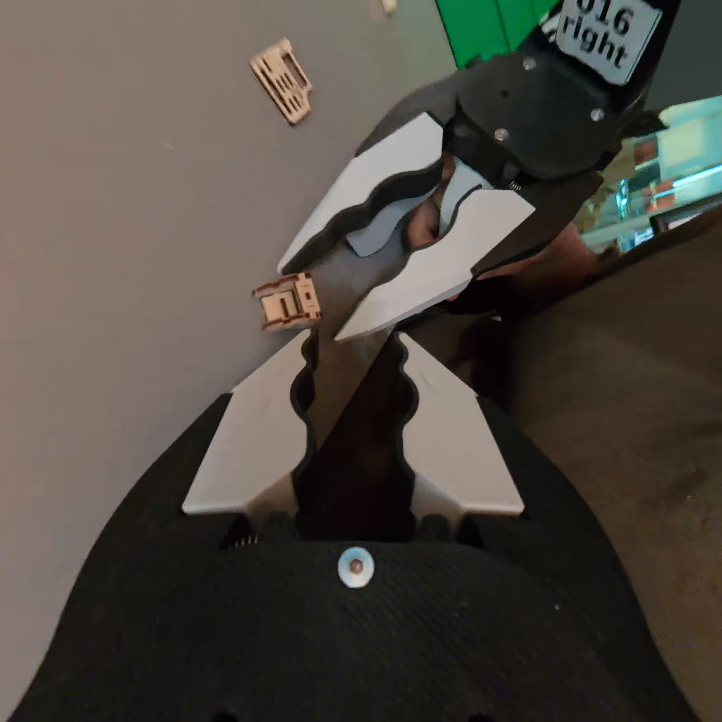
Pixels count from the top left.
Which of the spot at (307, 320) and the grey table at (117, 234) is the camera farther from? Use a full sentence. When the spot at (307, 320) and the grey table at (117, 234) are compared by camera distance, the farther is the spot at (307, 320).
Along the viewing direction, how far away is the spot at (483, 148)? Use a full sentence. The distance between the lens and the spot at (483, 148) is 14.2 centimeters.
Quick one: the spot at (375, 45) nearer the lens than the spot at (406, 196)? no
i need the depth for the spot at (193, 55)
Use a full sentence. The photo places the spot at (193, 55) at a depth of 12.6 centimeters.
Depth reading at the spot at (719, 523)? Use a full sentence. Seen from the camera, the spot at (719, 523) lies at a depth of 11.7 centimeters.
depth from camera for the spot at (539, 32)
Use a full sentence. Seen from the camera, the spot at (539, 32) lies at a depth of 35.3 centimeters.
In the actual world, the grey table at (117, 234) is how far from the spot at (375, 45)? Use a full sentence. Measured point to point, the grey table at (117, 234) and the spot at (375, 45) are 24.7 centimeters apart.
